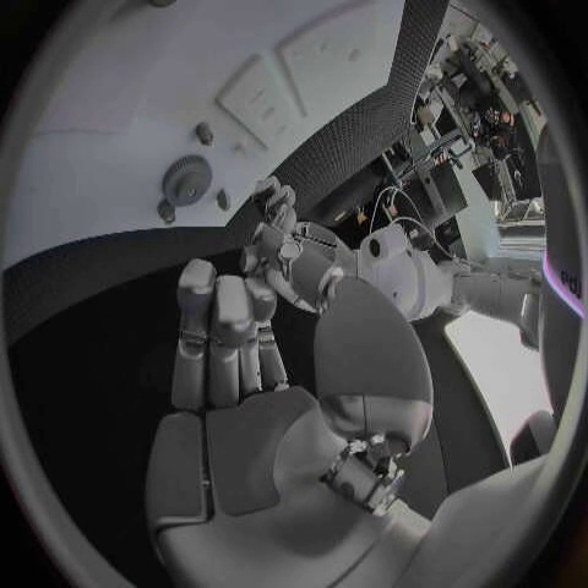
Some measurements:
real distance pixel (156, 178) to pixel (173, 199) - 3.0cm.
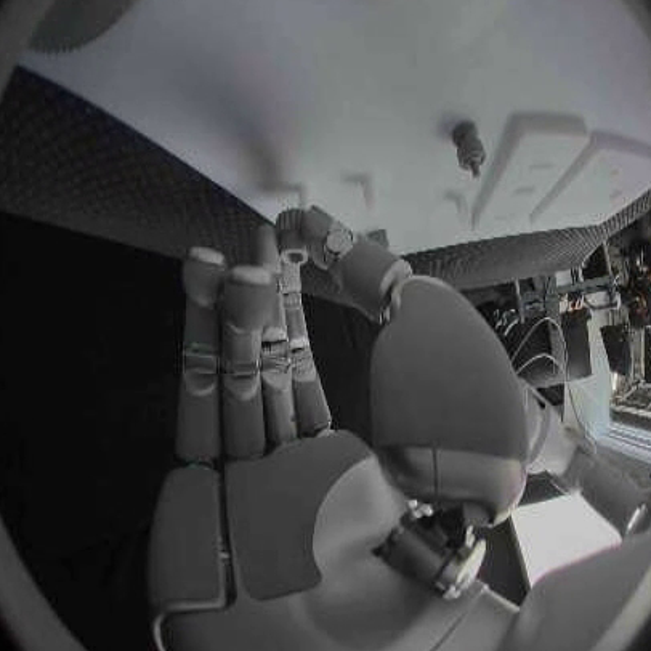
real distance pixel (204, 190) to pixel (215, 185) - 0.9cm.
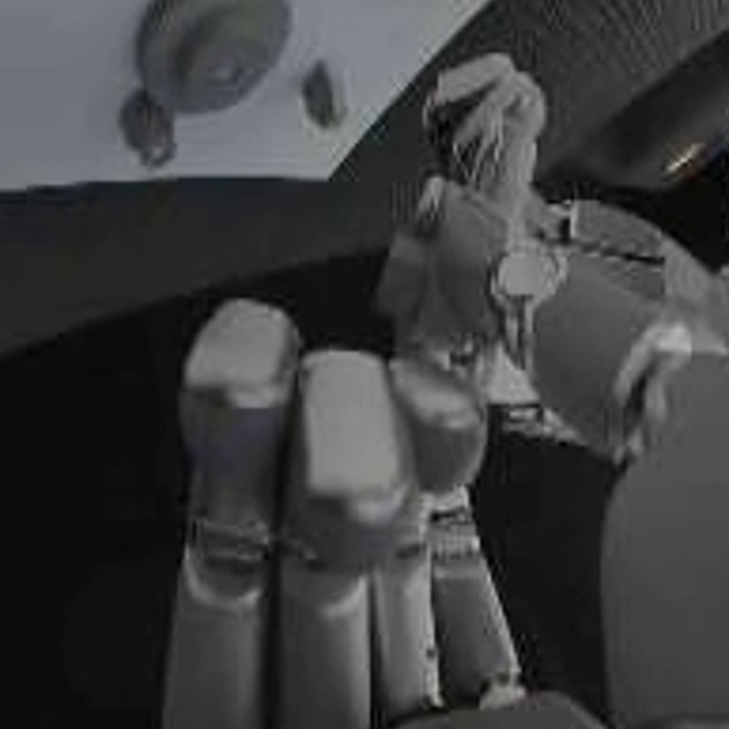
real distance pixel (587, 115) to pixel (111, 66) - 52.5cm.
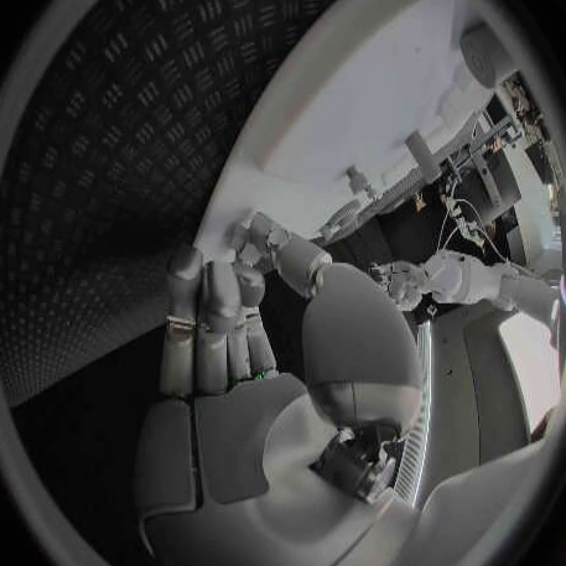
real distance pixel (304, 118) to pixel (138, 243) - 9.3cm.
